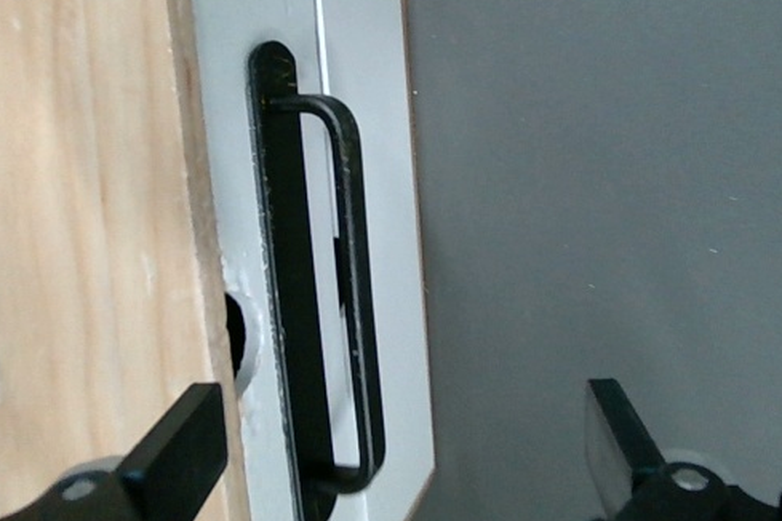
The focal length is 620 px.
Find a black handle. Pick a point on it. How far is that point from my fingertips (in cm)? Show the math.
Where the fingertips would meet: at (407, 421), depth ≈ 16.4 cm
Black handle: at (279, 104), depth ≈ 23.5 cm
Ahead = object depth - fingertip depth = 23.5 - 16.4 = 7.1 cm
Right of the fingertips ≈ -5.3 cm
Down from the fingertips ≈ -9.4 cm
Distance = √(ahead² + right² + down²) = √(7.1² + (-5.3)² + (-9.4)²) = 12.9 cm
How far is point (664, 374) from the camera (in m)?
0.376
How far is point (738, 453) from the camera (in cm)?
37.0
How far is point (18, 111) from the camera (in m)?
0.211
